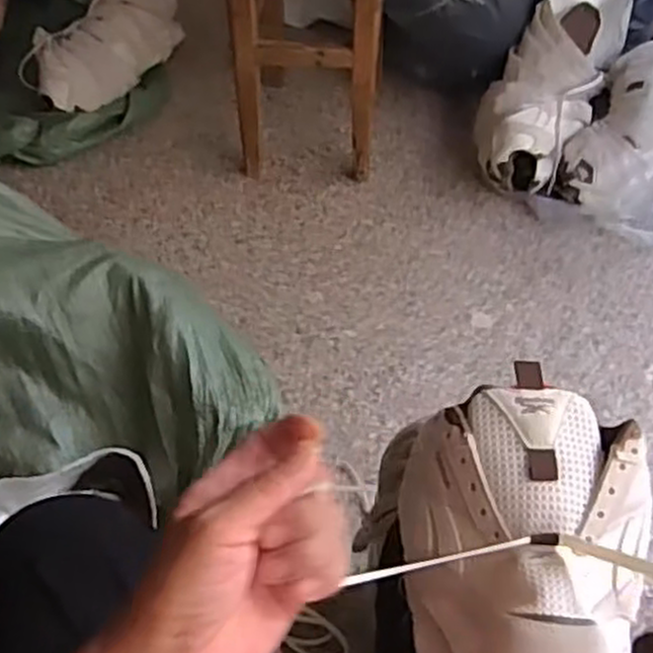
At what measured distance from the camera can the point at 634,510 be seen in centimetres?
43.4

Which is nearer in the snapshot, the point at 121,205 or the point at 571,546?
the point at 571,546

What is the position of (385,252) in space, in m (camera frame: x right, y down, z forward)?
(0.094, -0.116, 1.223)

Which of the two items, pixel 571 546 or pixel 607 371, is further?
pixel 607 371

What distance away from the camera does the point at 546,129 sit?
1248 mm

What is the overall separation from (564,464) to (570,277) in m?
0.825

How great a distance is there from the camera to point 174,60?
5.150ft

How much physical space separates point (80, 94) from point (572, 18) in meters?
0.858

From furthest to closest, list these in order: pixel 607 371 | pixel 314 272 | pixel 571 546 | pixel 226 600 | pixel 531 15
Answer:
pixel 531 15 → pixel 314 272 → pixel 607 371 → pixel 571 546 → pixel 226 600

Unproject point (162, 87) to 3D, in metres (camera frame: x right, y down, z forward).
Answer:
(-0.308, -0.449, 1.482)

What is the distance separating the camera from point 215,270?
1198mm

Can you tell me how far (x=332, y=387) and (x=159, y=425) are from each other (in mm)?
280

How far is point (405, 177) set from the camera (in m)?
1.349

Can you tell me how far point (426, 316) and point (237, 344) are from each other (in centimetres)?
33.5

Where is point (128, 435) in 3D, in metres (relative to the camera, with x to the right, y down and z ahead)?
(-0.226, 0.125, 0.882)

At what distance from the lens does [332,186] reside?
4.355 feet

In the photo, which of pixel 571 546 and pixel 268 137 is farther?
pixel 268 137

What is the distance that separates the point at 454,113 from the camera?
1.508 meters

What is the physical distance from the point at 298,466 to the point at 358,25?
36.74 inches

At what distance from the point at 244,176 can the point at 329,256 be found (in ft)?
0.768

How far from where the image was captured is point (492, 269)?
1.205 metres

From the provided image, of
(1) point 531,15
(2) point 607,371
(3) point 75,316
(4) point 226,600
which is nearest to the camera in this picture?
(4) point 226,600

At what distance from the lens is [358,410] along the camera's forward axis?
1.038 m
